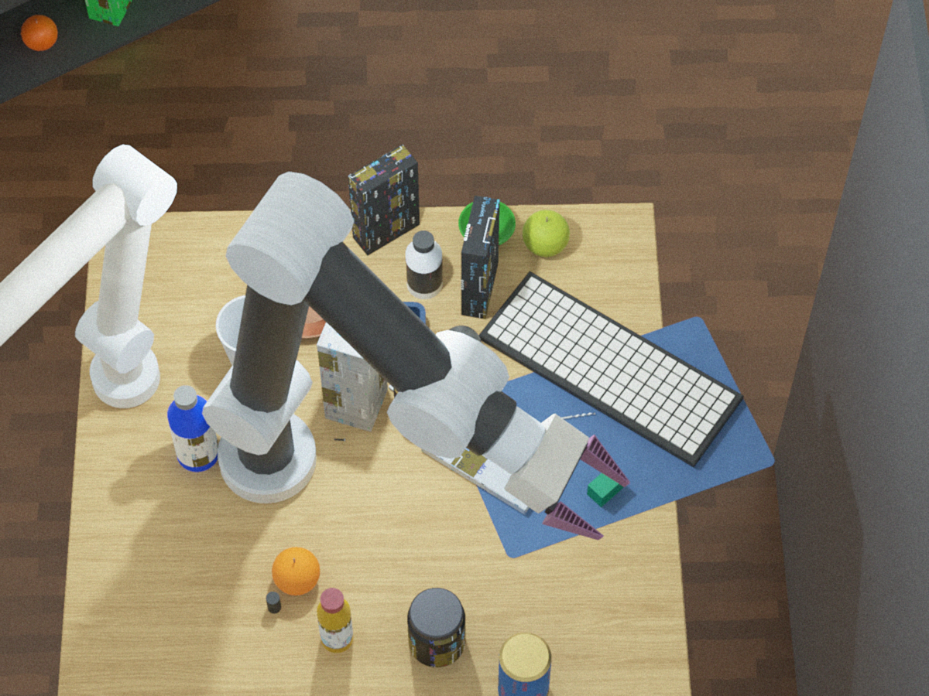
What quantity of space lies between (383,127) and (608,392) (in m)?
1.418

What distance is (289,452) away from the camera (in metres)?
3.023

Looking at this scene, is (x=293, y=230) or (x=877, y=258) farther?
(x=877, y=258)

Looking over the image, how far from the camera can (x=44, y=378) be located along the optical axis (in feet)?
13.534

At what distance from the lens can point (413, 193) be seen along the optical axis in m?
3.196

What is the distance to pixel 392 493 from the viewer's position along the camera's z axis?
10.055 feet

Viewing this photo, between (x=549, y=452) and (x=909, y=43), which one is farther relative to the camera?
(x=909, y=43)

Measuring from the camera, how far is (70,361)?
13.592 ft

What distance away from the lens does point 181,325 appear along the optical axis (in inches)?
125.81

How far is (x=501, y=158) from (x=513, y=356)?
4.161 feet

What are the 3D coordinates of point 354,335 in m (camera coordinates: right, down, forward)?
(-0.124, -0.014, 2.534)

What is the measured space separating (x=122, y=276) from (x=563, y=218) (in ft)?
2.186

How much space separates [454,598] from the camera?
9.440ft

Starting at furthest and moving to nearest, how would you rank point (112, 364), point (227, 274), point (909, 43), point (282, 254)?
point (227, 274) → point (112, 364) → point (909, 43) → point (282, 254)

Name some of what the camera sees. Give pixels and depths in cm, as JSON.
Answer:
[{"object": "can", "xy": [524, 666], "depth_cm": 281.0}, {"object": "bottle", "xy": [423, 266], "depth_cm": 314.2}]

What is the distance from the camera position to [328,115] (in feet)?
14.491

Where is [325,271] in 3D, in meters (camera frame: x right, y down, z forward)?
(-0.154, -0.085, 2.496)

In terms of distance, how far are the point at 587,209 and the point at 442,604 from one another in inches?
27.83
